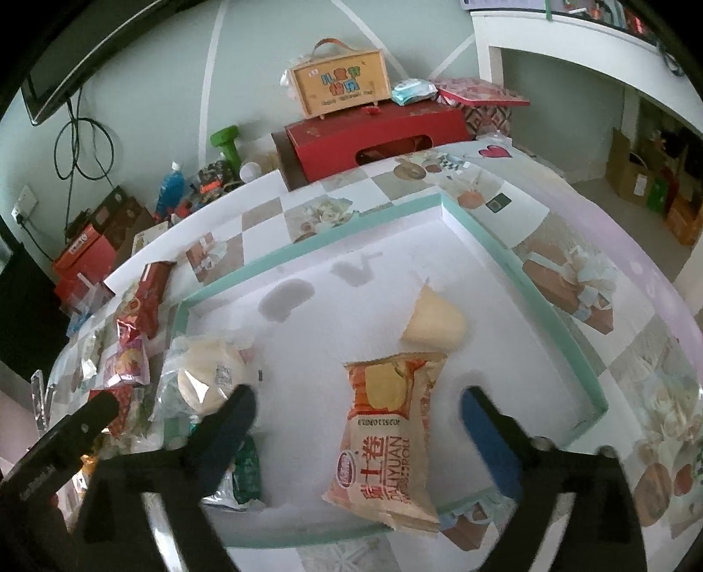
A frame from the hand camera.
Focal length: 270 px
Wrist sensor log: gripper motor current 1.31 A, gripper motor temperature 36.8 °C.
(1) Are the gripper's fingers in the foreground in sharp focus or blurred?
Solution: The gripper's fingers in the foreground appear blurred.
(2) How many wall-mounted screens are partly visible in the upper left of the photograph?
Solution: One wall-mounted screen is partly visible.
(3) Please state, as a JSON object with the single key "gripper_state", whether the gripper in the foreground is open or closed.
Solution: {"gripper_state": "open"}
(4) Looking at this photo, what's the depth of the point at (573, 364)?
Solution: About 127 millimetres.
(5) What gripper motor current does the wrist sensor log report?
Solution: It reports 1.31 A.
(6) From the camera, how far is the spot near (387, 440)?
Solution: About 114 millimetres.
